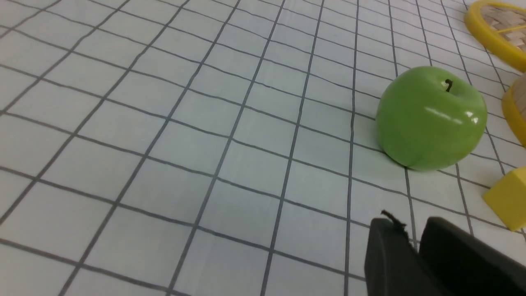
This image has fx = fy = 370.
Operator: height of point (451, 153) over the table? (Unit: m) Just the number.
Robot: 0.037
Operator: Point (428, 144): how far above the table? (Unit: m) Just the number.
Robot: 0.038
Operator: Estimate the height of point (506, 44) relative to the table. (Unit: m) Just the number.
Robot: 0.019
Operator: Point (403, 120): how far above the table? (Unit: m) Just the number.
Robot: 0.044
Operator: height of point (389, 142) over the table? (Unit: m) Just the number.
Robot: 0.020
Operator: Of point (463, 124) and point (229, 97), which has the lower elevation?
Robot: point (229, 97)
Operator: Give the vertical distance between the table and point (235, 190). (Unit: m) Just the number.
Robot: 0.000
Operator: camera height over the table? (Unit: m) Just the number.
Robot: 0.204
